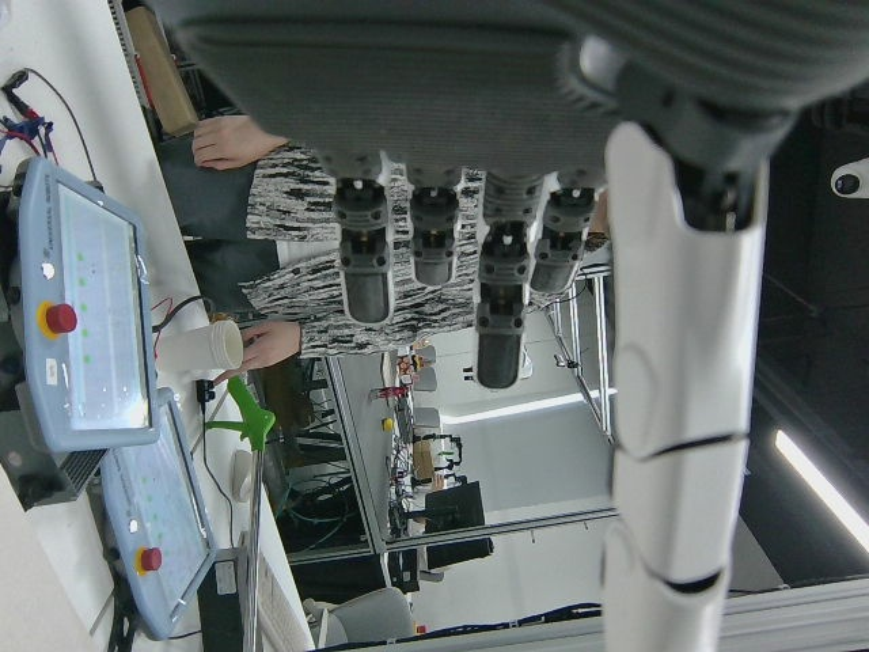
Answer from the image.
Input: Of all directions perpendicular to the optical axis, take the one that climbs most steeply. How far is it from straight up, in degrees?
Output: ~3 deg
